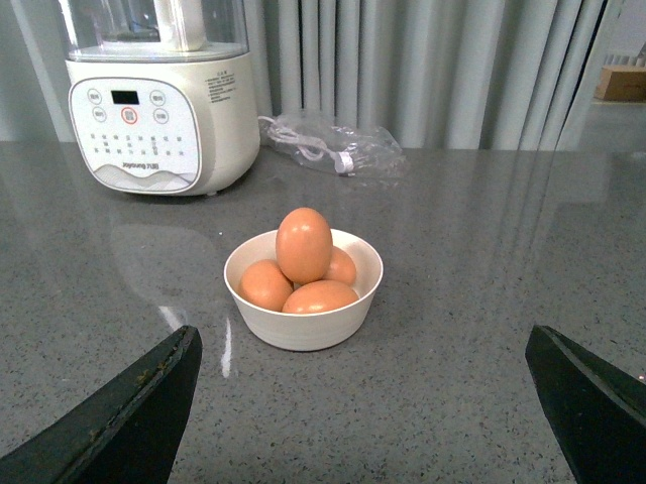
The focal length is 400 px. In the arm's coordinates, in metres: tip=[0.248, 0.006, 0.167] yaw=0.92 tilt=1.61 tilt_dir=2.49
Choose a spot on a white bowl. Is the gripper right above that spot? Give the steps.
White bowl: pixel (321, 330)
Where the gripper would land: below the picture
Offset right in the picture ≈ -0.012 m
Offset up in the picture ≈ 0.133 m
Picture right, in the arm's axes = (cos(yaw), sin(yaw)) = (cos(0.92), sin(0.92)) = (0.606, 0.796)
Picture up, in the arm's axes = (-sin(yaw), cos(yaw)) = (-0.796, 0.606)
Move = offset right · picture right + offset up · picture up = -0.012 · (0.606, 0.796) + 0.133 · (-0.796, 0.606) = (-0.113, 0.071) m
Target = tip + move = (0.248, 0.006) + (-0.113, 0.071) = (0.135, 0.077) m
Length of the move = √((-0.113)² + 0.071²) = 0.133 m
Lined up (within 0.02 m)? 0.133 ≥ 0.02, so no
